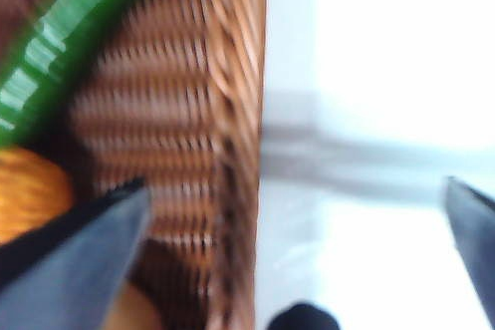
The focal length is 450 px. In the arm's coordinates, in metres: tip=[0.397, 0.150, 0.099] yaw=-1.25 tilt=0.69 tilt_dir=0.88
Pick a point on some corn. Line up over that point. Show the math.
Corn: pixel (10, 197)
Spot straight below the gripper: (367, 204)
Error right in the picture: about -0.136 m
Error up in the picture: about 0.001 m
Picture right, in the arm's axes = (cos(yaw), sin(yaw)) = (cos(-1.25), sin(-1.25)) = (0.315, -0.949)
Picture up, in the arm's axes = (-sin(yaw), cos(yaw)) = (0.949, 0.315)
Move = error right * picture right + error up * picture up = -0.136 * (0.315, -0.949) + 0.001 * (0.949, 0.315) = (-0.042, 0.129) m
New position = tip + move = (0.397, 0.150) + (-0.042, 0.129) = (0.355, 0.279) m
Length of the move = sqrt((-0.042)^2 + 0.129^2) = 0.136 m
Lined up before the move (within 0.02 m)? 0.136 >= 0.02, so no
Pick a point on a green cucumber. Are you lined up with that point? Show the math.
Green cucumber: pixel (71, 33)
Spot straight below the gripper: (367, 204)
Error right in the picture: about -0.125 m
Error up in the picture: about 0.075 m
Picture right, in the arm's axes = (cos(yaw), sin(yaw)) = (cos(-1.25), sin(-1.25)) = (0.315, -0.949)
Picture up, in the arm's axes = (-sin(yaw), cos(yaw)) = (0.949, 0.315)
Move = error right * picture right + error up * picture up = -0.125 * (0.315, -0.949) + 0.075 * (0.949, 0.315) = (0.032, 0.142) m
New position = tip + move = (0.397, 0.150) + (0.032, 0.142) = (0.429, 0.292) m
Length of the move = sqrt(0.032^2 + 0.142^2) = 0.146 m
Lined up (within 0.02 m)? 0.146 >= 0.02, so no
